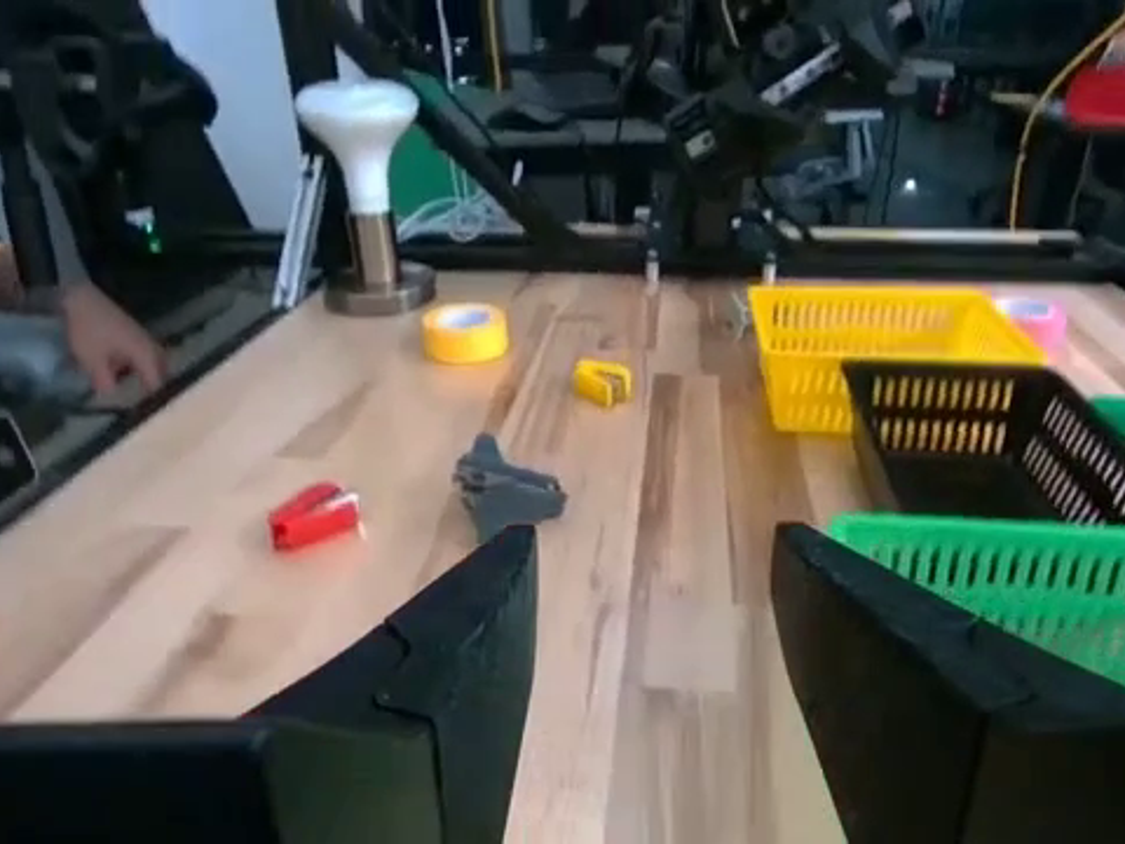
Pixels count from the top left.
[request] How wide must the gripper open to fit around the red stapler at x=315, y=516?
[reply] 2.7 cm
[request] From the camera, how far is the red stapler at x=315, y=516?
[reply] 35.8 cm
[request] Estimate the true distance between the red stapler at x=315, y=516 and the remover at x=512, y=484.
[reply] 9.4 cm
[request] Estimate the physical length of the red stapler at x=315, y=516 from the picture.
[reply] 4.1 cm
